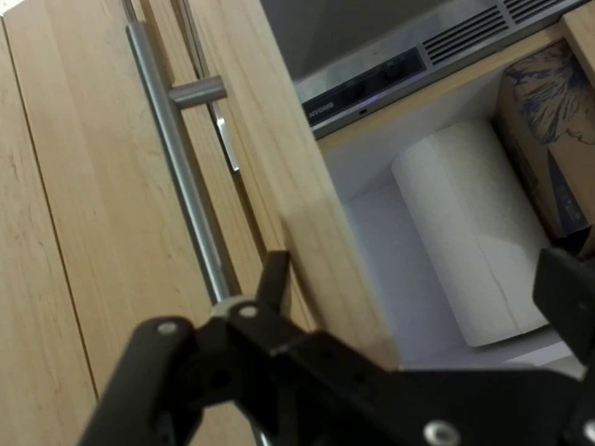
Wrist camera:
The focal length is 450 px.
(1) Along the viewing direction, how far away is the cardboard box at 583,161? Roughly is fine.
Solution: 17 in
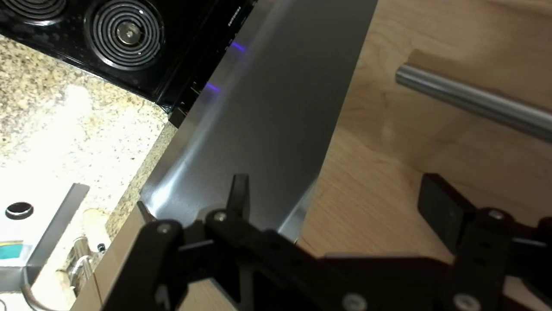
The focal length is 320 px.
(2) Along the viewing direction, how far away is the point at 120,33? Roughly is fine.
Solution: 36 in
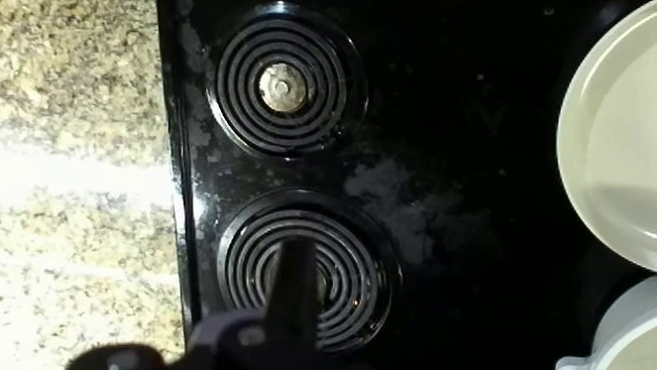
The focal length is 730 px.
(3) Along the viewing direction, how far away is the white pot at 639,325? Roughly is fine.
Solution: 28 in
